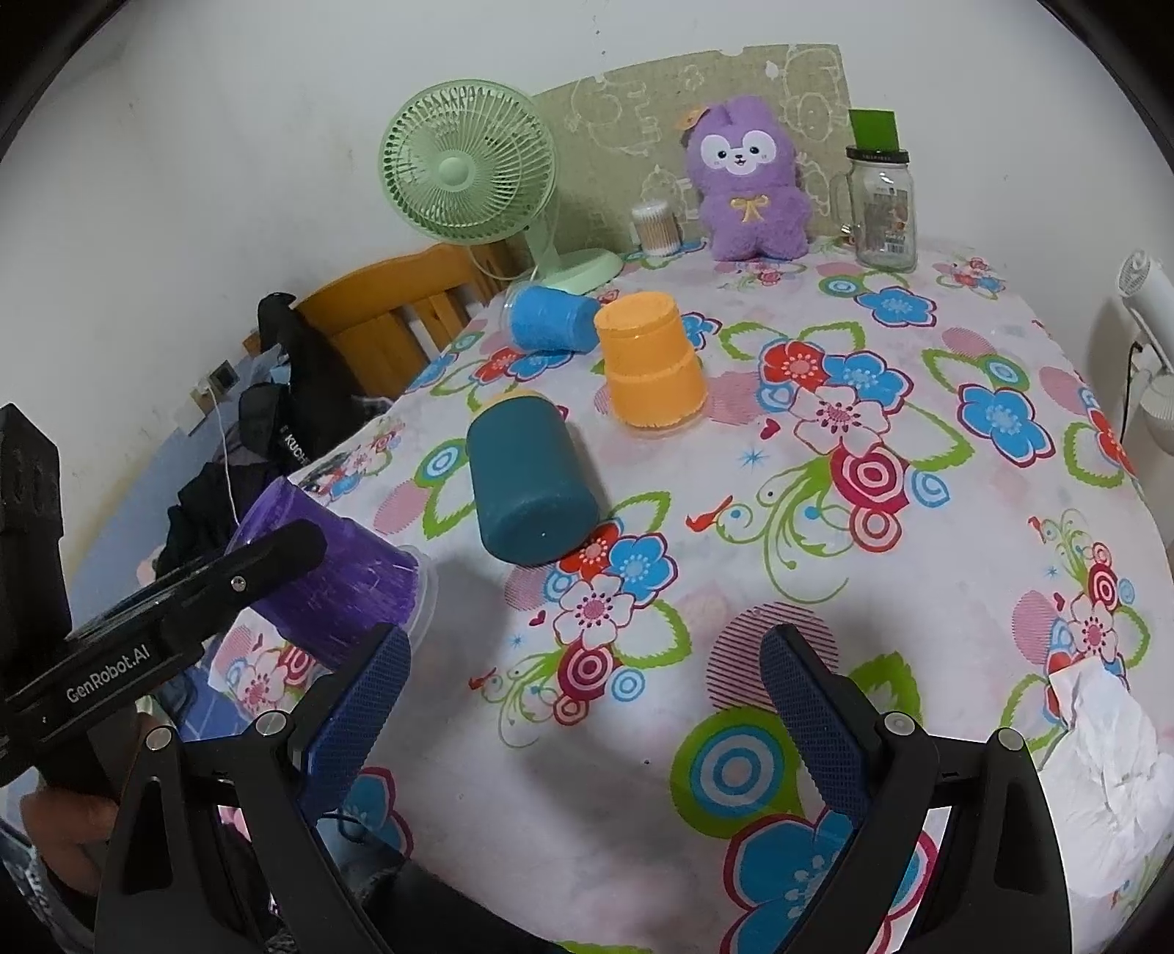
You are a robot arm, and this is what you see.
### Between the orange cup @ (650, 359) and the purple cup @ (368, 581), what's closest to the camera?
The purple cup

### How wide should I open the fingers to get around the orange cup @ (650, 359)? (Unit: centimeters)
5.9 cm

### How far from the camera would you say the green fan @ (467, 160) is? (Unit: centimeters)
36.9 cm

